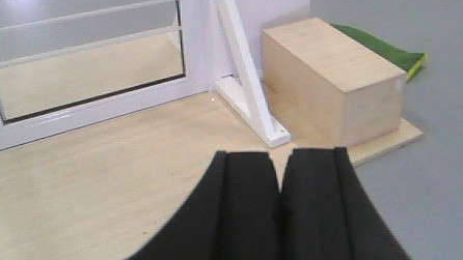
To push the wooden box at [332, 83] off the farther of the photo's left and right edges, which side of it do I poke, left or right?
Right.

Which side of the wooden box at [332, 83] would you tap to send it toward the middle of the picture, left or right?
Right.

